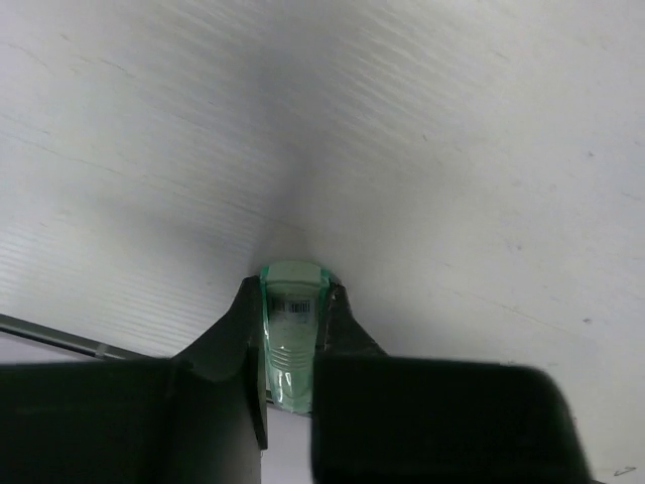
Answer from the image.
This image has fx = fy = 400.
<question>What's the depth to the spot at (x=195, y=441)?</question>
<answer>64 millimetres</answer>
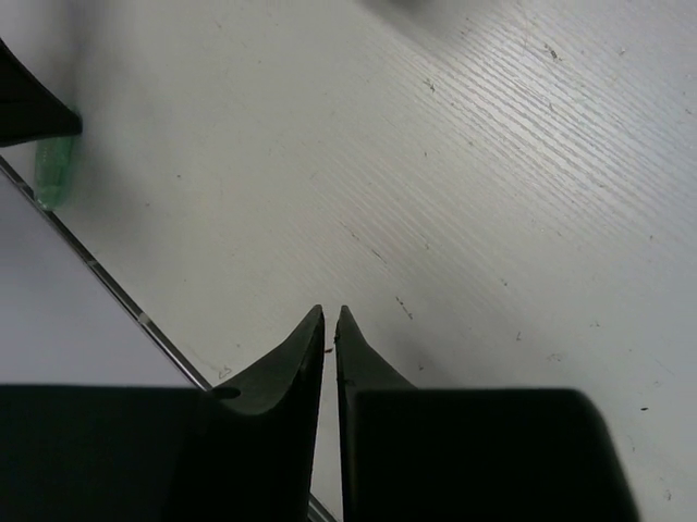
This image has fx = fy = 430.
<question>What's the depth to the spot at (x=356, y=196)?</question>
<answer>254 millimetres</answer>
